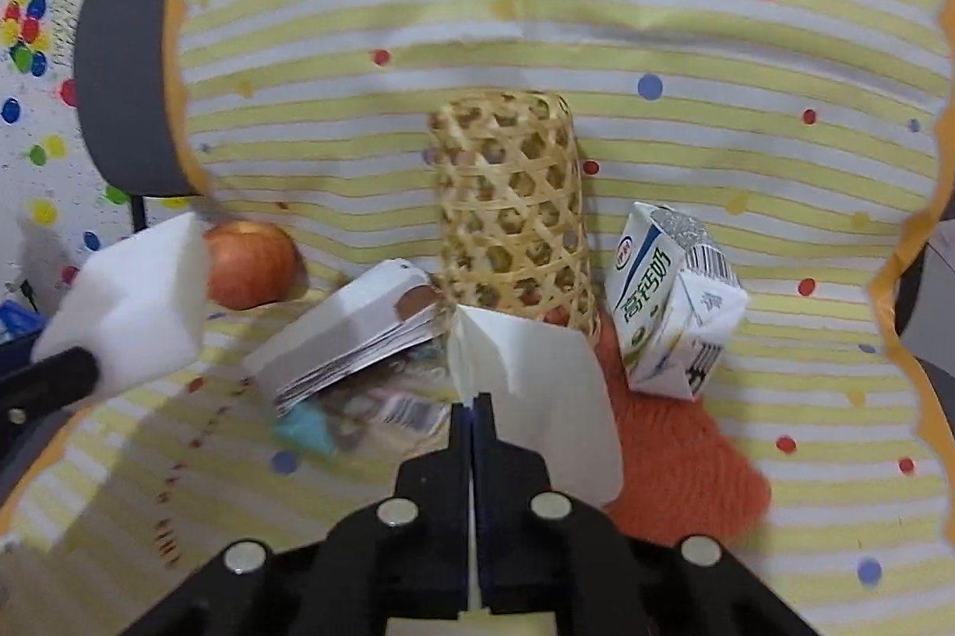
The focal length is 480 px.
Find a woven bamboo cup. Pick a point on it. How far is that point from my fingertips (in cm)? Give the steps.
Where the fingertips would meet: pixel (466, 432), depth ≈ 12.9 cm
Woven bamboo cup: pixel (509, 163), depth ≈ 19.6 cm
Ahead = object depth − fingertip depth = 19.6 − 12.9 = 6.7 cm
Right of the fingertips ≈ 1.9 cm
Down from the fingertips ≈ -9.5 cm
Total distance = √(ahead² + right² + down²) = √(6.7² + 1.9² + (-9.5)²) = 11.8 cm
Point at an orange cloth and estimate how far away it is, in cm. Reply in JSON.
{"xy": [686, 479], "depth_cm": 18.0}
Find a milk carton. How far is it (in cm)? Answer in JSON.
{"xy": [678, 300], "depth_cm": 19.6}
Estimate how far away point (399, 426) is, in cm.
22.7
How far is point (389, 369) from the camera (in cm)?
26.0
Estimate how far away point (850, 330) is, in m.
0.256
